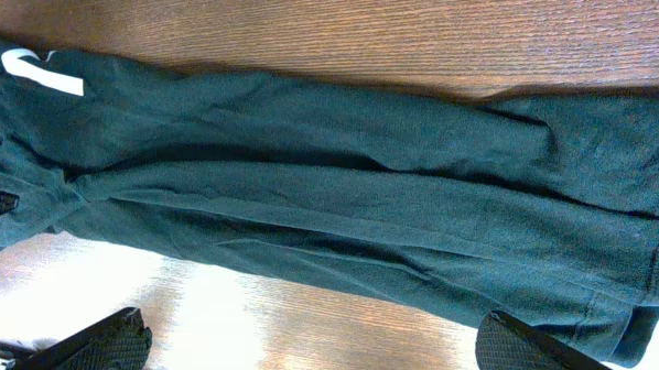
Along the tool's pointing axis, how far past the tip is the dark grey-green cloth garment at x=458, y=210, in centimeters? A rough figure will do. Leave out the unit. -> 15
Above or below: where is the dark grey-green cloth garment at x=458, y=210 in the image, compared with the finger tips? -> above
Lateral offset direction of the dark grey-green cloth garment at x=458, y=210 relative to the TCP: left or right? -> right
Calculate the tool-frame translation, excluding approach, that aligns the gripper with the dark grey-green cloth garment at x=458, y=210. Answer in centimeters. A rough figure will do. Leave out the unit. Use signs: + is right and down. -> [10, 4]
